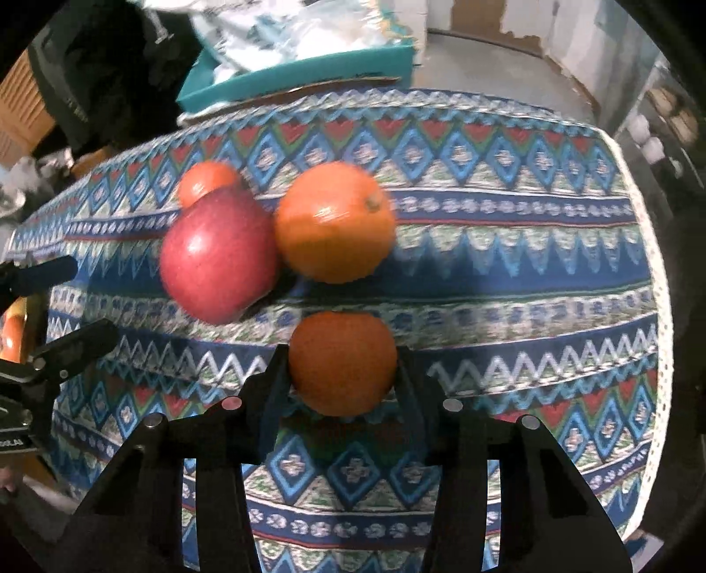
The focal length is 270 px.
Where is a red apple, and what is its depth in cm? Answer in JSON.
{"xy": [219, 254], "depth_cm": 11.1}
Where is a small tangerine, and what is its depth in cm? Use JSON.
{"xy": [208, 181], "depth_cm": 14.7}
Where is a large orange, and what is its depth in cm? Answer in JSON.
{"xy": [333, 221], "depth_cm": 11.5}
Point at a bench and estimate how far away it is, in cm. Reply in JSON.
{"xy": [552, 247], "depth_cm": 14.4}
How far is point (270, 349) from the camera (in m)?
0.157
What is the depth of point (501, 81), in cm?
70.3
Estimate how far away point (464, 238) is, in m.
0.159
